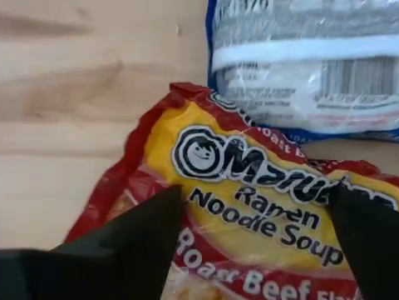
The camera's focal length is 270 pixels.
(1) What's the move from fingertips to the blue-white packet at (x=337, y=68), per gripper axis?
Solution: Right by 0.033 metres, then up by 0.049 metres, then forward by 0.022 metres
